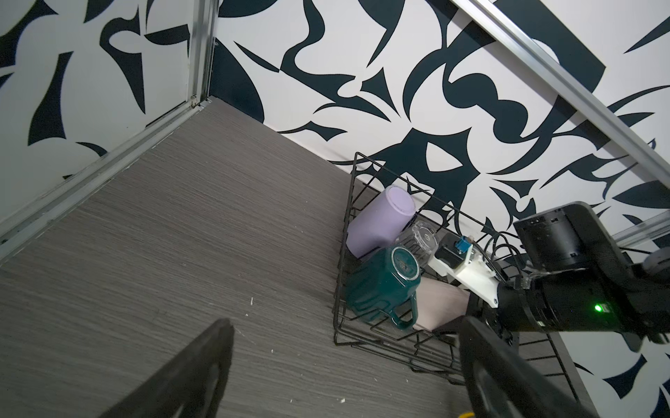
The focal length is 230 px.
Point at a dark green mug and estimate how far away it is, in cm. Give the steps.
Location: (382, 283)
Edges: (346, 282), (416, 288)
Apparent span = √((416 − 346)² + (288 − 282)²) = 70 px
Physical span ≈ 10.5 cm
Distance from the camera = focal length × physical span ÷ apparent span = 230 × 10.5 ÷ 70 = 34.5 cm
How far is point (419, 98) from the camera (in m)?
0.53
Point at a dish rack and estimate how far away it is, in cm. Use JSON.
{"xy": [426, 350], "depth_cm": 42.5}
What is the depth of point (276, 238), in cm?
41.1
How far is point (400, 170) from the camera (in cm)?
65.4
